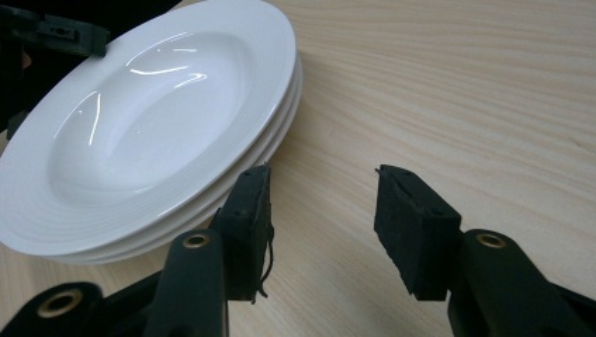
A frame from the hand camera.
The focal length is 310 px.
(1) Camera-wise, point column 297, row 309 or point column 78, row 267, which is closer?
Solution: point column 297, row 309
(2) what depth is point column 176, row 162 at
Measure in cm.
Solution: 20.9
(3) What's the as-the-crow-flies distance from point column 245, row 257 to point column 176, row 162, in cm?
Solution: 15.3
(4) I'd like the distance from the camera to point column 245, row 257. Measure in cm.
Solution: 7.6
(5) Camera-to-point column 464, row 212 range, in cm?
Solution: 14.7
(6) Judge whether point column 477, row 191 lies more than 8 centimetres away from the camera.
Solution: Yes
